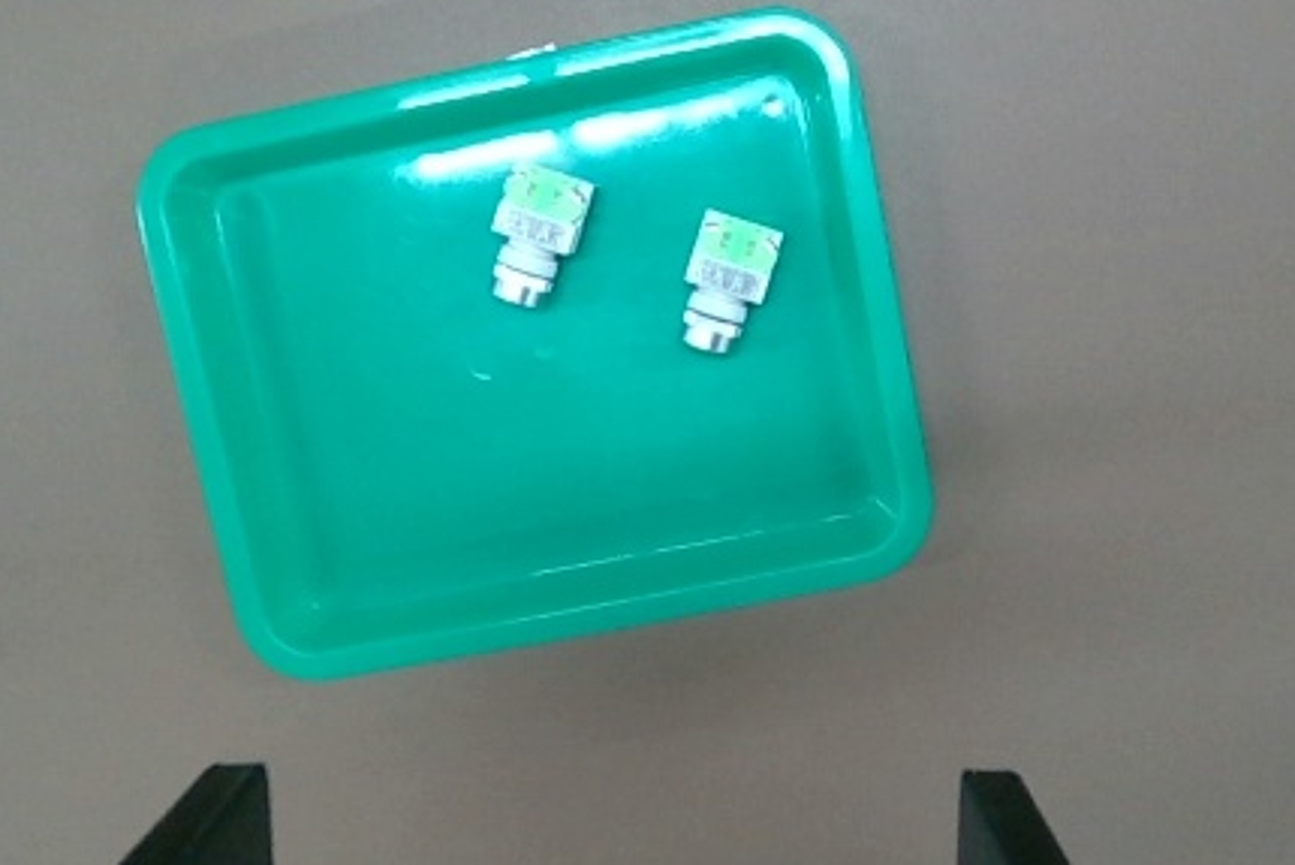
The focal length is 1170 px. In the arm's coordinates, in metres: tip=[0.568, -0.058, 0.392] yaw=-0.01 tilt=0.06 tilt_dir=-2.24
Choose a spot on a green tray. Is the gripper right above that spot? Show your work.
Green tray: pixel (531, 492)
Going straight down, the gripper lands at: (701, 372)
Gap right in the picture: about -0.083 m
Gap up in the picture: about -0.058 m
Picture right, in the arm's axes = (cos(yaw), sin(yaw)) = (cos(-0.01), sin(-0.01)) = (1.000, -0.010)
Picture up, in the arm's axes = (-sin(yaw), cos(yaw)) = (0.010, 1.000)
Move = gap right * picture right + gap up * picture up = -0.083 * (1.000, -0.010) + (-0.058) * (0.010, 1.000) = (-0.084, -0.057) m
Target = tip + move = (0.568, -0.058) + (-0.084, -0.057) = (0.484, -0.115) m
Distance to move = sqrt((-0.084)^2 + (-0.057)^2) = 0.102 m
Lined up (within 0.02 m)? 0.102 >= 0.02, so no
